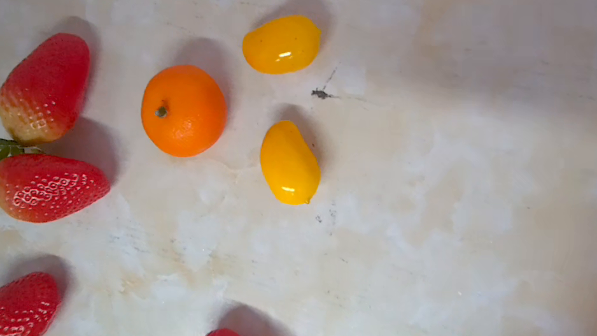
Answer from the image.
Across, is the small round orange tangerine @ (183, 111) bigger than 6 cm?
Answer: No.
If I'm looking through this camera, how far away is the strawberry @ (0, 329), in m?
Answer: 0.229
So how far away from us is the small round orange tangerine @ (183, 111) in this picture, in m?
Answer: 0.205
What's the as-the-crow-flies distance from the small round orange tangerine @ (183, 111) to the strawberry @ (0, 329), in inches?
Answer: 6.0
